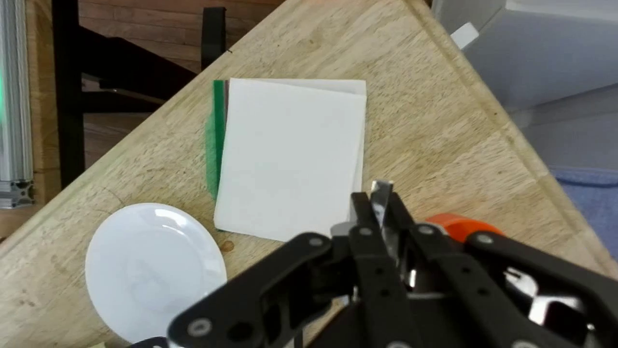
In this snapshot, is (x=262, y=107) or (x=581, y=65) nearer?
(x=262, y=107)

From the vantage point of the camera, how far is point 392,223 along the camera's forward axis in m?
0.15

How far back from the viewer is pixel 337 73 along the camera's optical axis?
1.189 ft

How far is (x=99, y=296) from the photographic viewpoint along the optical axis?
41.3 centimetres

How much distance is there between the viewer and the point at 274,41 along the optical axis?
1.213 feet

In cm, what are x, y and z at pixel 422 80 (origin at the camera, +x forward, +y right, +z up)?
(35.0, 11.0, 9.5)

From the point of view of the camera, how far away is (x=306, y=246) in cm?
11.7

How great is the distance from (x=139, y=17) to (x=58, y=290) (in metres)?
1.21

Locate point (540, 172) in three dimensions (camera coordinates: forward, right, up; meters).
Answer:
(0.342, 0.222, 0.004)

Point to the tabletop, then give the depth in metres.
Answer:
(415,115), 0.354 metres

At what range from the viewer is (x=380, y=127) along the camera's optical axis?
36.0 centimetres

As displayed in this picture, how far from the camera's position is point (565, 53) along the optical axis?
52.0 cm

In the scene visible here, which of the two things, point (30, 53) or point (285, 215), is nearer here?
point (285, 215)

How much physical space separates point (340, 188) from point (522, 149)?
0.18m

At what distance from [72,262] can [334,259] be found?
1.427 ft

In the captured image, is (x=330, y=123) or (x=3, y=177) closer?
(x=330, y=123)

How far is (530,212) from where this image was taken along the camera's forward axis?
0.35 m

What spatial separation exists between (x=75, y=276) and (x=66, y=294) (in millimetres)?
27

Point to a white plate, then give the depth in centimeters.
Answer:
[155, 273], 40.6 centimeters
